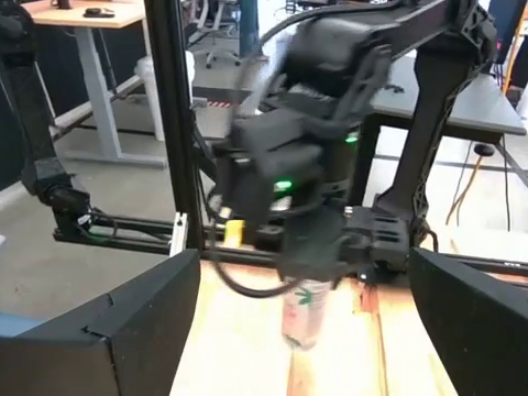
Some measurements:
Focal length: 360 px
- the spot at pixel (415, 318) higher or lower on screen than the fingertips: lower
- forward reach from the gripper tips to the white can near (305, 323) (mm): 271
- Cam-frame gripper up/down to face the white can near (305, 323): down
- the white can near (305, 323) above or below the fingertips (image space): below
